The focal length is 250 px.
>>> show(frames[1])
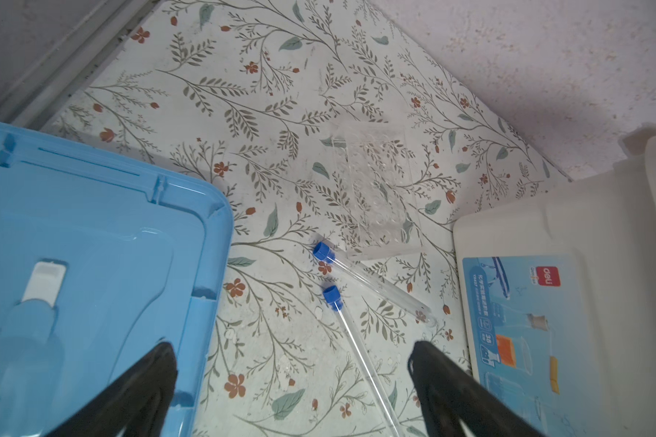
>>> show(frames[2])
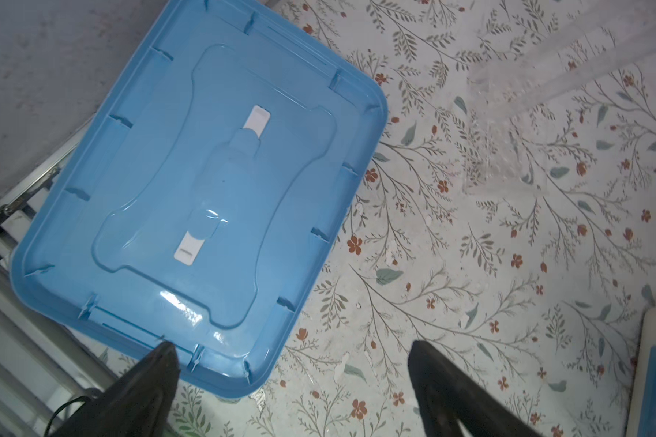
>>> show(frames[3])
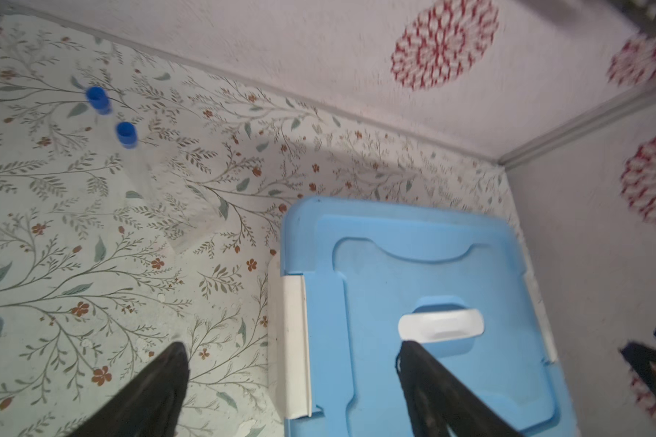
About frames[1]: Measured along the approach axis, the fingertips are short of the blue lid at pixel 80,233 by 10.5 centimetres.
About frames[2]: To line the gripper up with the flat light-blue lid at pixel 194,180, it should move 9.8 centimetres to the left and 0.7 centimetres up.
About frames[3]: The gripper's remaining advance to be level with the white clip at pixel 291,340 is 7.0 centimetres.
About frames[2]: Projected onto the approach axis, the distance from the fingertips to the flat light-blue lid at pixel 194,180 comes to 17.2 centimetres.
